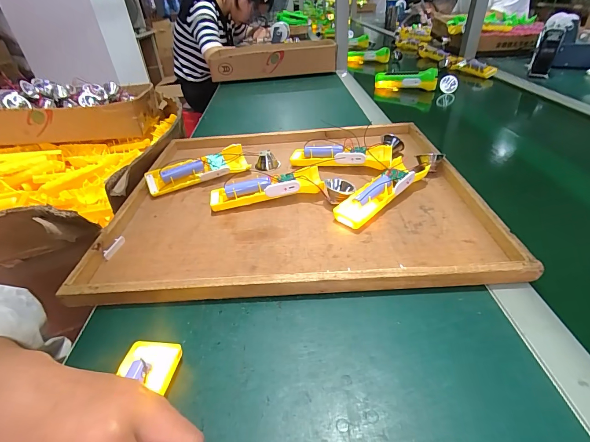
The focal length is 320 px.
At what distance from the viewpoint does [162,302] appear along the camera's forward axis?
0.331 meters

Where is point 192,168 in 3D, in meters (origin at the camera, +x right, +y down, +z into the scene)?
(-0.161, -0.082, 0.502)

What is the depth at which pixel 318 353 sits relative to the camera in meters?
0.277

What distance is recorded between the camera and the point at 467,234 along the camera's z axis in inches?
14.68

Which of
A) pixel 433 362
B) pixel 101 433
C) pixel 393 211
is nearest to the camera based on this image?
pixel 101 433

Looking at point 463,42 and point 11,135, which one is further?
point 463,42

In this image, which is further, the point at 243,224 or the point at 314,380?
the point at 243,224

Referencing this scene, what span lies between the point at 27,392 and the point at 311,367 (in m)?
0.188

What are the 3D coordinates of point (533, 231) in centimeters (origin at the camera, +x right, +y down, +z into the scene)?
(88.0, 4.0, 117.3)

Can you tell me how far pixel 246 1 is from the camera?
1.313 m

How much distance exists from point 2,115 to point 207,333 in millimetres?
688

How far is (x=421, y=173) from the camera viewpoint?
0.449 m

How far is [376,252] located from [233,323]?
175mm

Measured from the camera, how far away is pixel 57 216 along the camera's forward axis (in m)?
0.437

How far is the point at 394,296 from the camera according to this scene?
0.317 metres

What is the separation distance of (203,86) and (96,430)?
1.568 m

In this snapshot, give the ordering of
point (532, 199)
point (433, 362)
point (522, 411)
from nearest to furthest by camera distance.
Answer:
point (522, 411) → point (433, 362) → point (532, 199)

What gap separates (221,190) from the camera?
468 millimetres

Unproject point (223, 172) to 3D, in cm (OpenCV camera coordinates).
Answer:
(-11.7, -7.9, 52.3)

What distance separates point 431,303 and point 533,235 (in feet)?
3.762

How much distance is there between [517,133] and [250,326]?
1.098 m

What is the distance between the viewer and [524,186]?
1.121 metres
